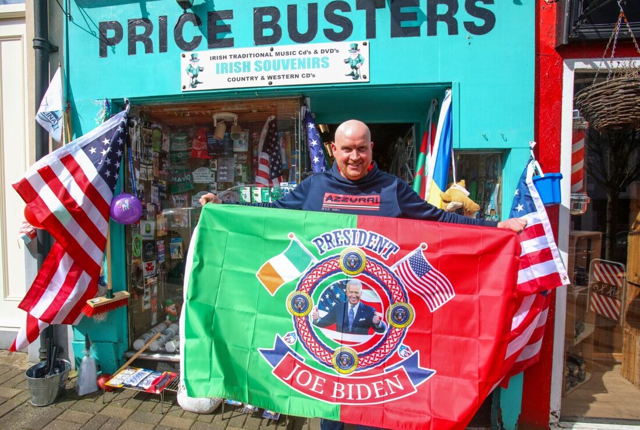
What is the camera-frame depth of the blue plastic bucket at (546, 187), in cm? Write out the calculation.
Opposite edges: (547, 173), (547, 205)
Real size across the line of sight: about 25.5 cm
Apparent size = 205 - 173 = 32 px
Focal length: about 330 px
Distance from the camera = focal length * real size / apparent size = 330 * 25.5 / 32 = 263.0 cm
